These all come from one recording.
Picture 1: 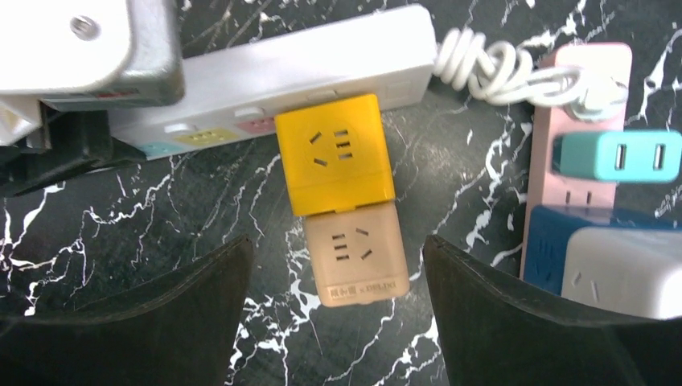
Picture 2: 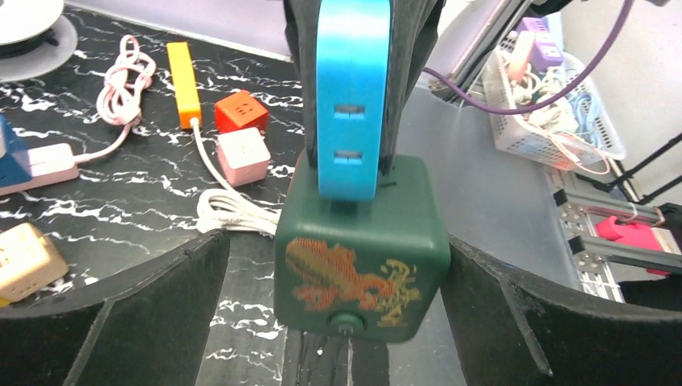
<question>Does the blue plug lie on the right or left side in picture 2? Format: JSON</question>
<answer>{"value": "left"}</answer>
